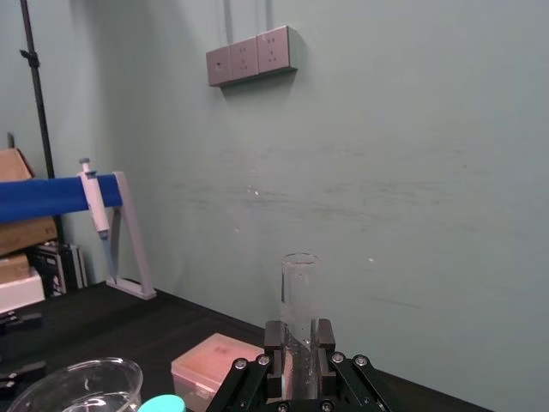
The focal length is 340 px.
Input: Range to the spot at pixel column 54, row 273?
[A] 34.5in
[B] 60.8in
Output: [B]
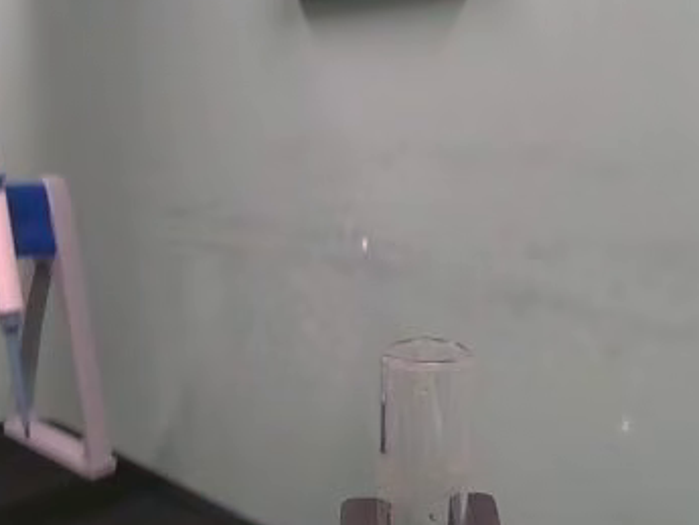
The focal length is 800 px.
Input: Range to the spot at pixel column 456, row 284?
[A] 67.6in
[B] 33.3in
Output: [B]
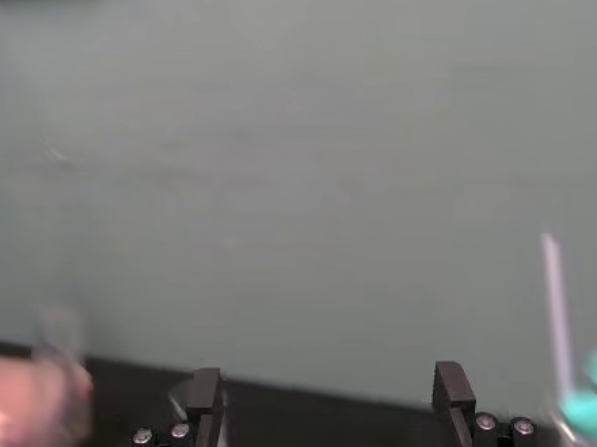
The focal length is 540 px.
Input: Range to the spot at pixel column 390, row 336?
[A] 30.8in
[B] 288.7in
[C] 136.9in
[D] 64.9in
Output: [A]
